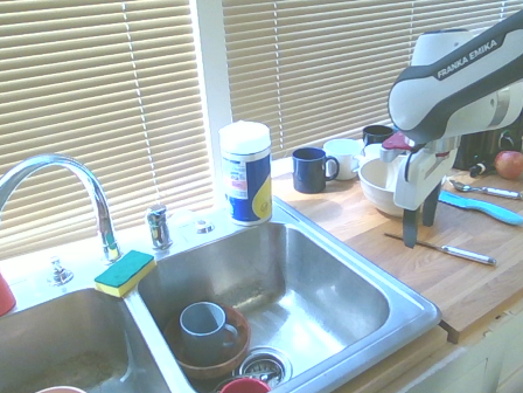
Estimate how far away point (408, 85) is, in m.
0.58
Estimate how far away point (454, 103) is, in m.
0.53
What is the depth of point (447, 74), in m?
0.53
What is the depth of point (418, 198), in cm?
69.9
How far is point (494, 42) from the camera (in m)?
0.47
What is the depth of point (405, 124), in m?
0.59
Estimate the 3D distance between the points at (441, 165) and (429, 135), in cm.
21.4
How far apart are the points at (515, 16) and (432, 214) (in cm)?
45.1
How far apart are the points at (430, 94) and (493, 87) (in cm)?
8.0
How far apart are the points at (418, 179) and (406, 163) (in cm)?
3.2
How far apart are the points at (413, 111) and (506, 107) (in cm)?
12.5
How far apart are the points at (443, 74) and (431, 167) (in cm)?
23.4
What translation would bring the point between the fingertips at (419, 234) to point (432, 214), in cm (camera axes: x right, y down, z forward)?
2.9, -3.3, 1.6
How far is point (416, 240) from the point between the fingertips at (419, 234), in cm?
5.4
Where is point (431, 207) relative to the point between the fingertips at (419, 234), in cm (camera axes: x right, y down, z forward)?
2.5, -4.6, 1.3
